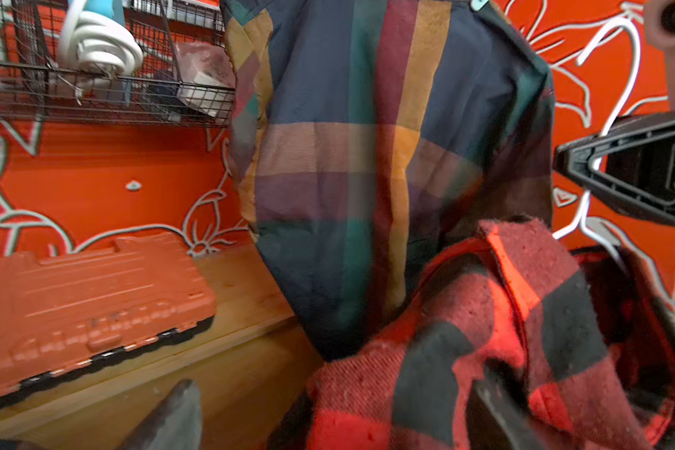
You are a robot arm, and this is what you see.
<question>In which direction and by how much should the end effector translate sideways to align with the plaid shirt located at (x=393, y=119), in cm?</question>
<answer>Right 6.0cm.</answer>
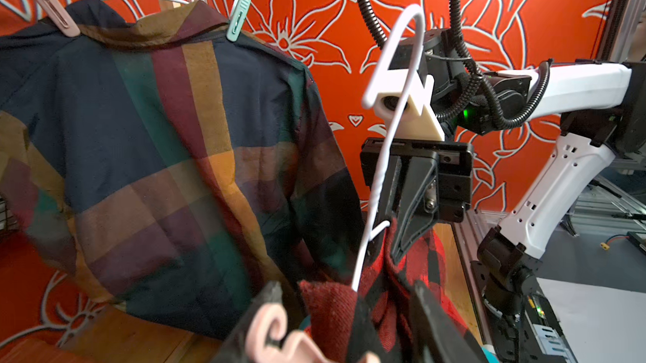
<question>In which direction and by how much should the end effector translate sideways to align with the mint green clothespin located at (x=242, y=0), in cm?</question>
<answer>Left 13.5cm.</answer>
